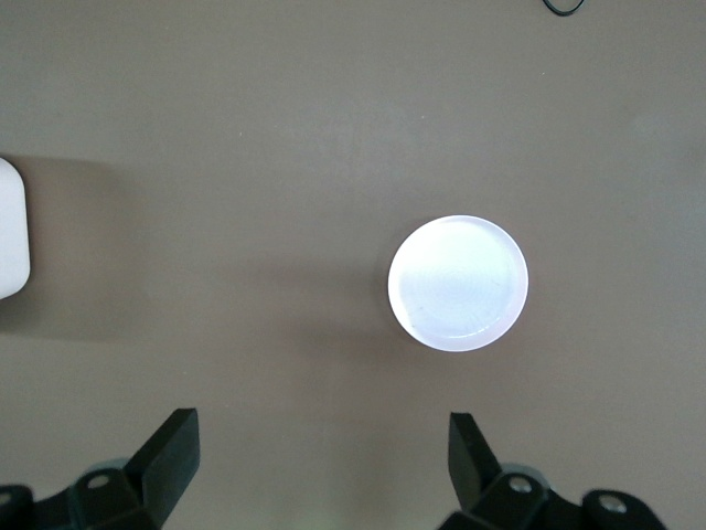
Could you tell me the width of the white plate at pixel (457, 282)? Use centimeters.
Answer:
18.4 cm.
